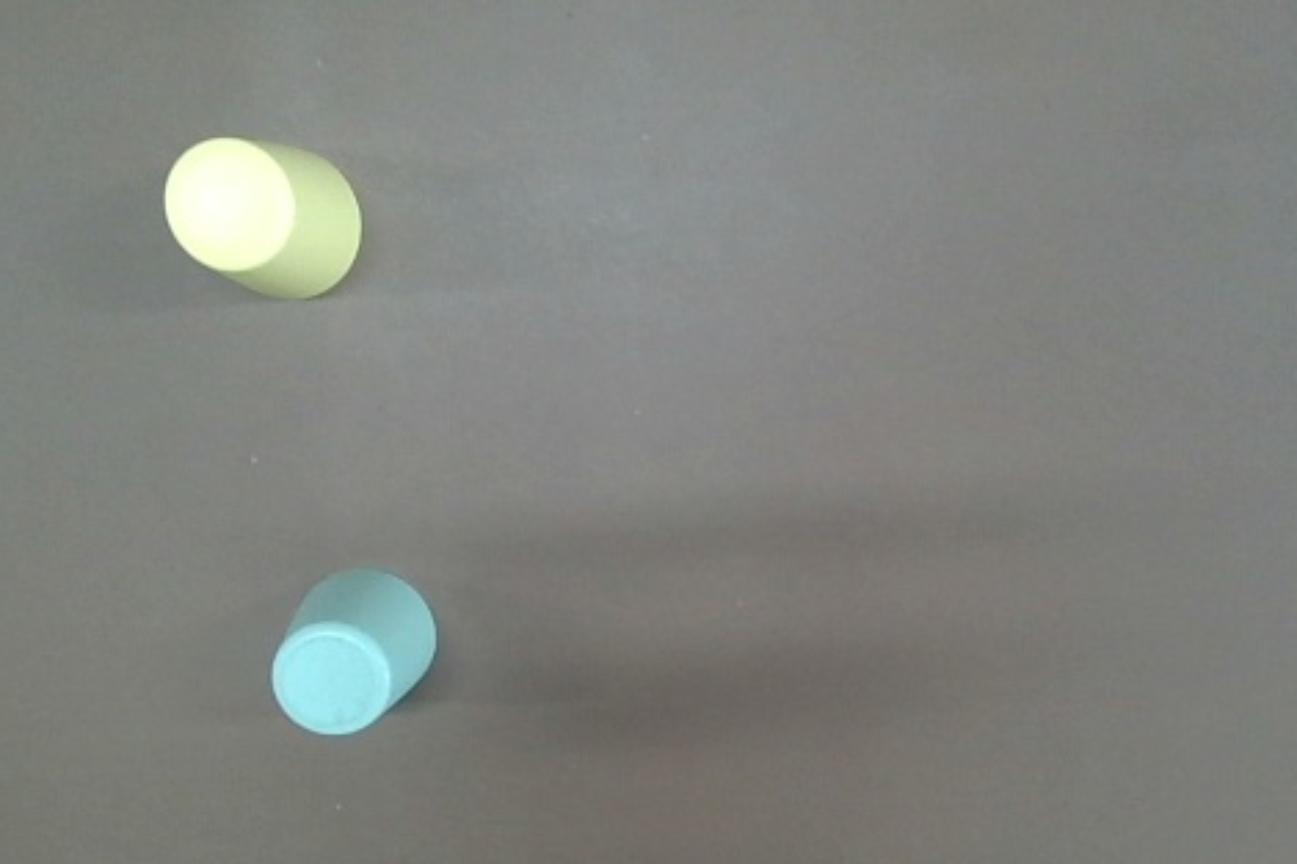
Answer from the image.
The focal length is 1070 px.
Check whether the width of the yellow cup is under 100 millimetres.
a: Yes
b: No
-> a
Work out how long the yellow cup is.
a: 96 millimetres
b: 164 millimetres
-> a
